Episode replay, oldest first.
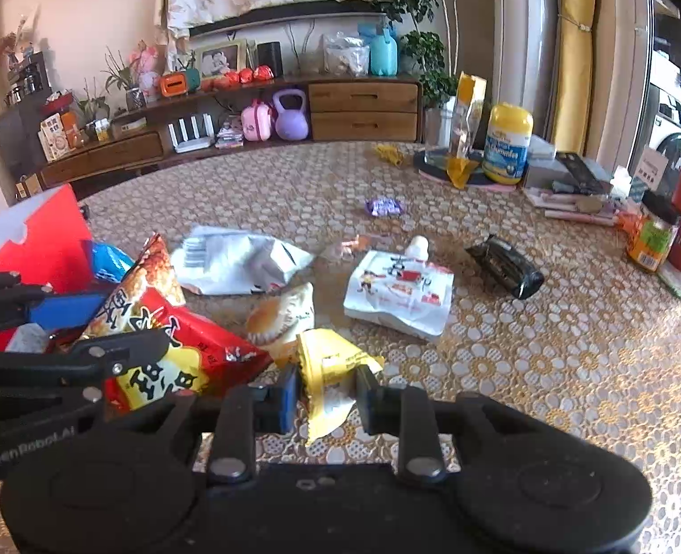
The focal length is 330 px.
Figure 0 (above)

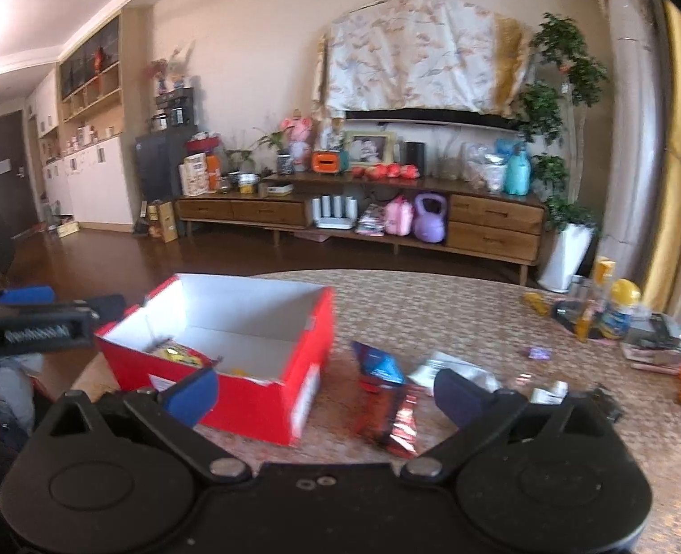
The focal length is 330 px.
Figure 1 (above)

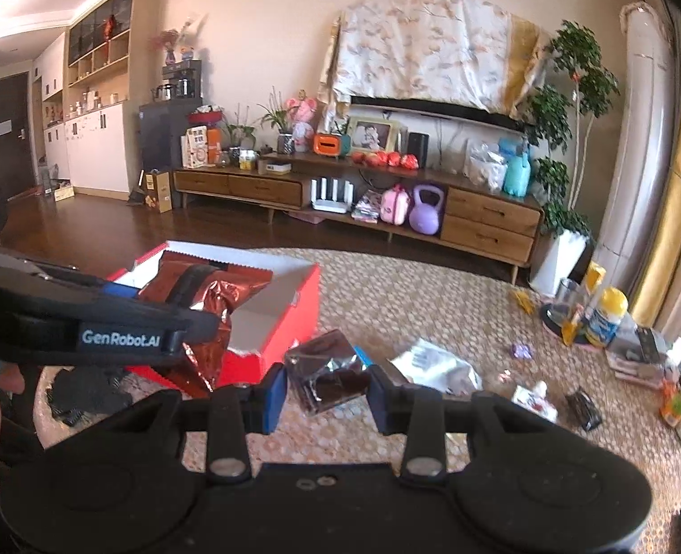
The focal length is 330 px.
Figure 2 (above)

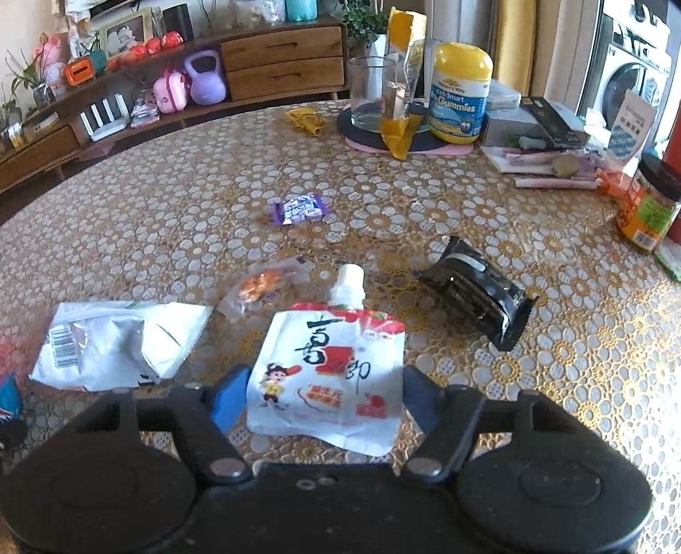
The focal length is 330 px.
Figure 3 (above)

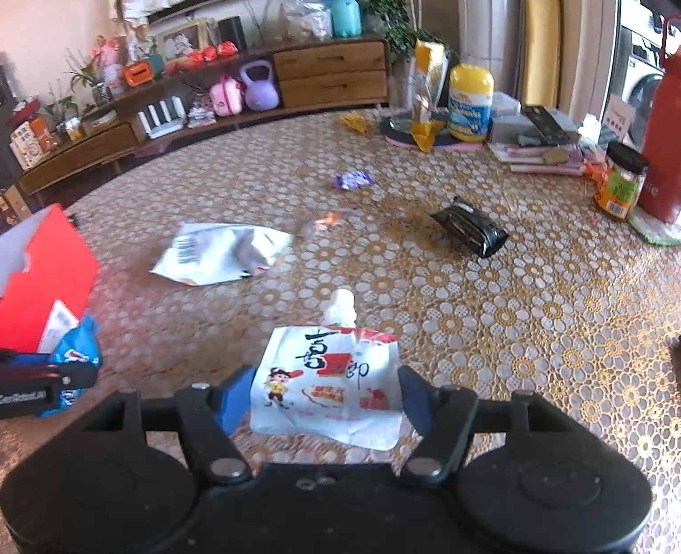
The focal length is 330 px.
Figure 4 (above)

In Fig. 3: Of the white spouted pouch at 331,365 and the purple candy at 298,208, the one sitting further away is the purple candy.
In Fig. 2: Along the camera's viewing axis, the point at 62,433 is 27.1 centimetres out.
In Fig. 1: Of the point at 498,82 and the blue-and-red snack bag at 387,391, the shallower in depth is the blue-and-red snack bag at 387,391.
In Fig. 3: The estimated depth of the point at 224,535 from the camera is 3.7 centimetres.
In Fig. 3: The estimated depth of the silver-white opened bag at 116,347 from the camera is 16.5 centimetres.
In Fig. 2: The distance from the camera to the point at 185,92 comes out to 223.0 centimetres.
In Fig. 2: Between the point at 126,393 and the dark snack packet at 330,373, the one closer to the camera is the dark snack packet at 330,373.
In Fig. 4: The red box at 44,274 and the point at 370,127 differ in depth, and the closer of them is the red box at 44,274.
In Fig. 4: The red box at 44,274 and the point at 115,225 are 18.8 centimetres apart.
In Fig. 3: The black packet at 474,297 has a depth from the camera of 18.6 centimetres.
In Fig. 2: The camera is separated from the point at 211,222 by 220.2 centimetres.
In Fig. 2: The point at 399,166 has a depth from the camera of 184.0 centimetres.
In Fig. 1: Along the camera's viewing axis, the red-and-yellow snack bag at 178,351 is 42.1 centimetres out.
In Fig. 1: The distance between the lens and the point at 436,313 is 60.0 centimetres.
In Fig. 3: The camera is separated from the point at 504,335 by 17.5 centimetres.
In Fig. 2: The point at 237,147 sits 227.1 centimetres from the camera.
